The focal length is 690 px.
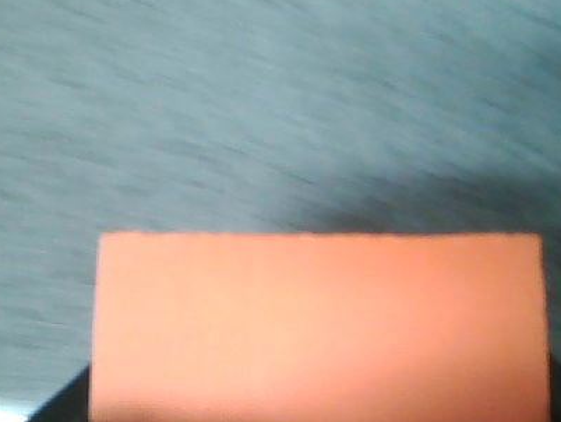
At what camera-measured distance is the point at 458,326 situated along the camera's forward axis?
0.085m

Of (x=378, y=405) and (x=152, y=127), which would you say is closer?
(x=378, y=405)

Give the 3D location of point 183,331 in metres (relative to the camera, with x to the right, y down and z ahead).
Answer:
(-0.012, 0.015, 0.088)

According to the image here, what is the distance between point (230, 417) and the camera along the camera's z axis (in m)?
0.084

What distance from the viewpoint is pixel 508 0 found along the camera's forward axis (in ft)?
0.634

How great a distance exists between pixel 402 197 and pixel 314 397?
115 millimetres

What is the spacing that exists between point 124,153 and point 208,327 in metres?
0.126

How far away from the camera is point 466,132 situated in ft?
0.625

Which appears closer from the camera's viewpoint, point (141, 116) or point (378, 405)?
point (378, 405)

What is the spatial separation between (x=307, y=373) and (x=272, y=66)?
133mm

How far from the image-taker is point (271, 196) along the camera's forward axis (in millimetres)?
196

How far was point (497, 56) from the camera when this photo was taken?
0.192 meters

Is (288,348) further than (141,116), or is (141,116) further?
(141,116)

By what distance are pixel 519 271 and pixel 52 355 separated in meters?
0.150

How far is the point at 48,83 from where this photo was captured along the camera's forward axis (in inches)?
8.26

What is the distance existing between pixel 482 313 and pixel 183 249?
1.53 inches

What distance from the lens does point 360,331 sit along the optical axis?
0.278ft

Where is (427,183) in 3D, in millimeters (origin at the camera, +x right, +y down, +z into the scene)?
(41, -8, 191)

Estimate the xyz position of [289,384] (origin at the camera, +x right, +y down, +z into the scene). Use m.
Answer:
(0.001, 0.021, 0.084)

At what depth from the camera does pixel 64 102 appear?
0.684 ft

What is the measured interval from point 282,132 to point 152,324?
11.7cm
